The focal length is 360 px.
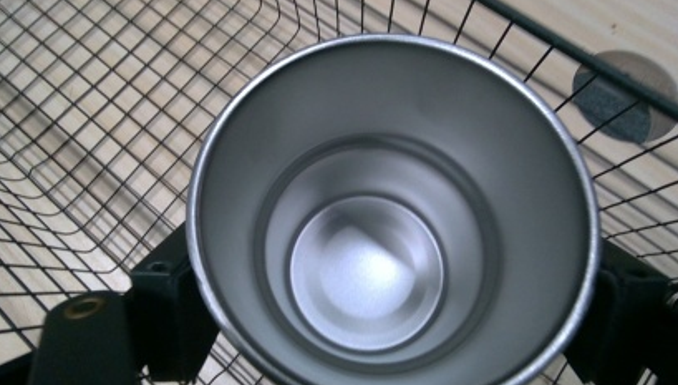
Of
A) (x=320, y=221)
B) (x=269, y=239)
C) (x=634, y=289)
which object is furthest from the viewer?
(x=320, y=221)

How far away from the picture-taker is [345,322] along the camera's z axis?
10.9 cm

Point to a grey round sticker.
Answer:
[622, 95]

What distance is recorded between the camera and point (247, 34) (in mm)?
186

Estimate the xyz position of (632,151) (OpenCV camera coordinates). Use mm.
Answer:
(135, -19, 164)

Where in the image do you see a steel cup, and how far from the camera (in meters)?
[387, 226], 0.117 meters

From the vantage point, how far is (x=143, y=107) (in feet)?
0.58

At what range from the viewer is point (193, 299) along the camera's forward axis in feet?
0.23

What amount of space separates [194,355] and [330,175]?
5.7cm

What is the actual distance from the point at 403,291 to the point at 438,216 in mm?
27

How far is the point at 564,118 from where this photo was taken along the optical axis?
170 mm

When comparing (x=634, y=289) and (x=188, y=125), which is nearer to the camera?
(x=634, y=289)

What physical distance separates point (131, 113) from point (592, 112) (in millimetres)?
223

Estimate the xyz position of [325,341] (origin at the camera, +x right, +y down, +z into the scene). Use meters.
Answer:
(-0.004, 0.043, 0.105)

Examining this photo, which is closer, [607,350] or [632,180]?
[607,350]

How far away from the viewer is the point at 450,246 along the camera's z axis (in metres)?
0.11

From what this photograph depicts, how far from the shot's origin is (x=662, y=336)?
6.2 centimetres

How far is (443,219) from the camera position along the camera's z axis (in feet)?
0.35

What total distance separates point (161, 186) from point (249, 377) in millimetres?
92
